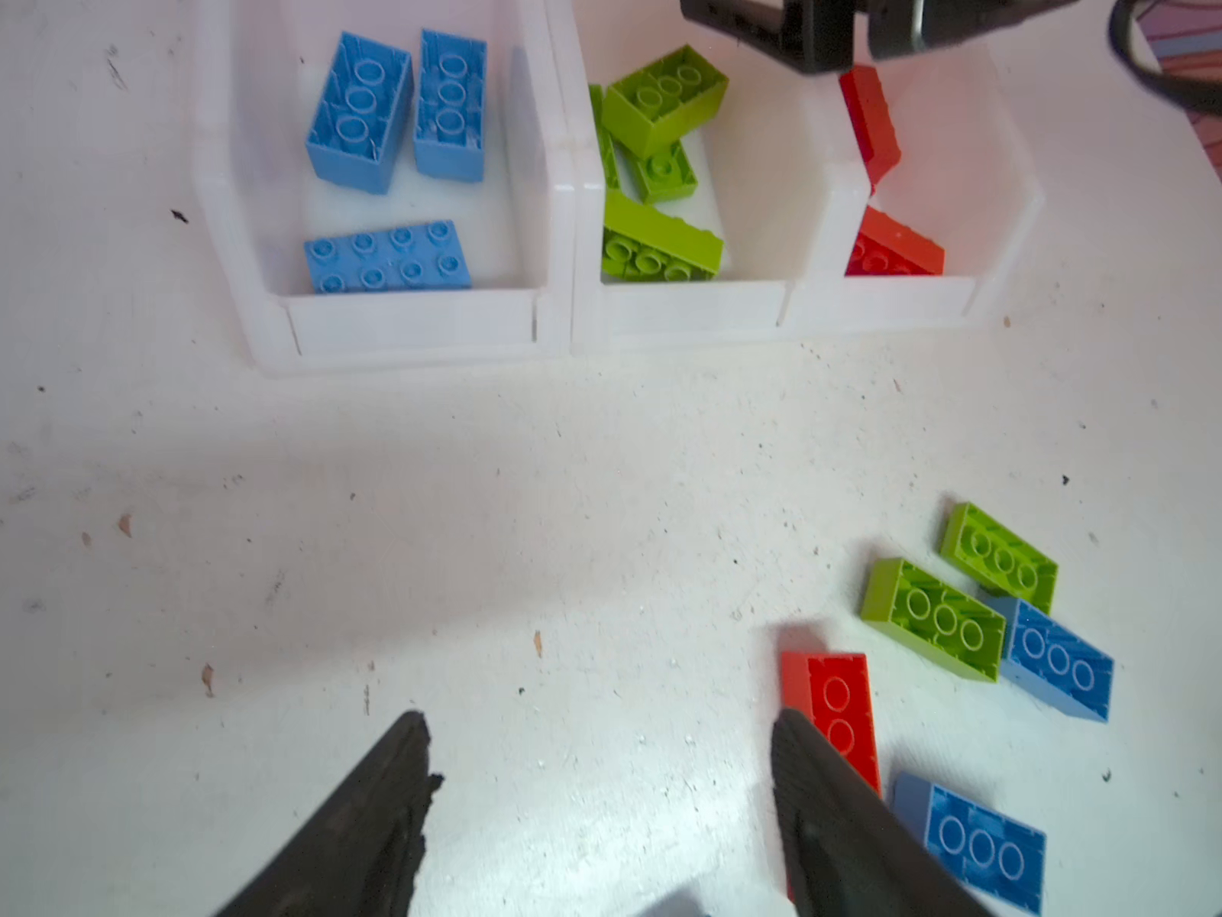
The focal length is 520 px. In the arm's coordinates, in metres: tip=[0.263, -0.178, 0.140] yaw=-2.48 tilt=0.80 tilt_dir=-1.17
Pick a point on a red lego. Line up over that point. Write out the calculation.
Red lego: at (822, 682)
Where the gripper would land: (514, 677)
Error right in the picture ≈ 0.132 m
Error up in the picture ≈ -0.005 m
Picture right, in the arm's axes = (cos(yaw), sin(yaw)) = (cos(-2.48), sin(-2.48)) = (-0.789, -0.614)
Picture up, in the arm's axes = (-sin(yaw), cos(yaw)) = (0.614, -0.789)
Move = error right * picture right + error up * picture up = 0.132 * (-0.789, -0.614) + (-0.005) * (0.614, -0.789) = (-0.107, -0.077) m
Goal = tip + move = (0.263, -0.178) + (-0.107, -0.077) = (0.156, -0.255) m
Distance to move = sqrt((-0.107)^2 + (-0.077)^2) = 0.132 m
Lined up already (within 0.02 m)? 0.132 >= 0.02, so no
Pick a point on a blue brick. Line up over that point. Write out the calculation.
Blue brick: at (359, 125)
Where the gripper would land: (514, 677)
Error right in the picture ≈ -0.082 m
Error up in the picture ≈ 0.222 m
Picture right, in the arm's axes = (cos(yaw), sin(yaw)) = (cos(-2.48), sin(-2.48)) = (-0.789, -0.614)
Picture up, in the arm's axes = (-sin(yaw), cos(yaw)) = (0.614, -0.789)
Move = error right * picture right + error up * picture up = -0.082 * (-0.789, -0.614) + 0.222 * (0.614, -0.789) = (0.201, -0.125) m
Goal = tip + move = (0.263, -0.178) + (0.201, -0.125) = (0.464, -0.303) m
Distance to move = sqrt(0.201^2 + (-0.125)^2) = 0.237 m
Lined up already (within 0.02 m)? 0.237 >= 0.02, so no
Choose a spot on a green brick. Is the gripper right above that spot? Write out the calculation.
Green brick: at (913, 606)
Where the gripper would land: (514, 677)
Error right in the picture ≈ 0.193 m
Error up in the picture ≈ 0.025 m
Picture right, in the arm's axes = (cos(yaw), sin(yaw)) = (cos(-2.48), sin(-2.48)) = (-0.789, -0.614)
Picture up, in the arm's axes = (-sin(yaw), cos(yaw)) = (0.614, -0.789)
Move = error right * picture right + error up * picture up = 0.193 * (-0.789, -0.614) + 0.025 * (0.614, -0.789) = (-0.137, -0.138) m
Goal = tip + move = (0.263, -0.178) + (-0.137, -0.138) = (0.126, -0.316) m
Distance to move = sqrt((-0.137)^2 + (-0.138)^2) = 0.194 m
Lined up (within 0.02 m)? 0.194 >= 0.02, so no
